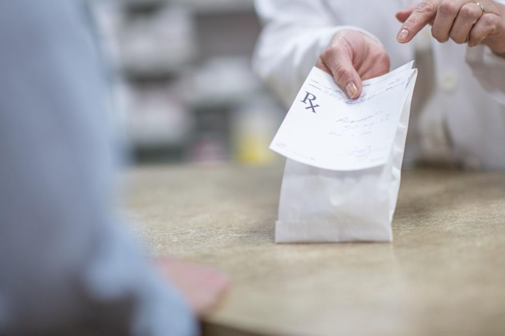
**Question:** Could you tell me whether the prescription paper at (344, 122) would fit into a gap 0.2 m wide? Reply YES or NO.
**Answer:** YES

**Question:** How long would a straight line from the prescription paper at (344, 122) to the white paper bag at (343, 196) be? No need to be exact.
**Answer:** It's about 9 cm.

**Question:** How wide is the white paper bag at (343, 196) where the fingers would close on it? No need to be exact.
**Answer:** Something like 12 cm.

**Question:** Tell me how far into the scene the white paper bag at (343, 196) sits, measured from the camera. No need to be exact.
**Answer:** Its depth is about 78 cm.

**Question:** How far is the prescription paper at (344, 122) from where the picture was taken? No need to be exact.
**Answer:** Roughly 84 cm.

